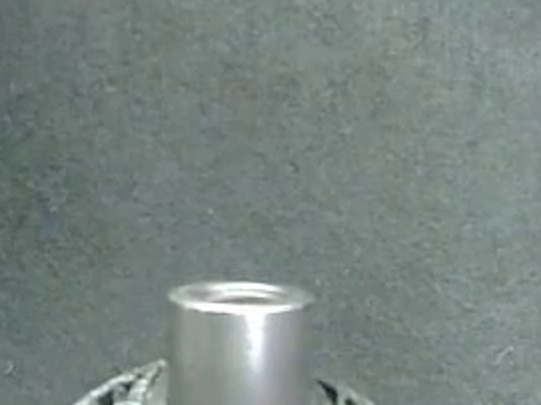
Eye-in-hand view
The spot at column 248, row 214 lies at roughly twenty-seven centimetres from the camera.
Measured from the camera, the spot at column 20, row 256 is twenty-seven centimetres away.
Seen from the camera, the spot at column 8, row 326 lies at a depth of twenty-six centimetres.
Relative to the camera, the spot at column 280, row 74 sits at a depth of twenty-seven centimetres.
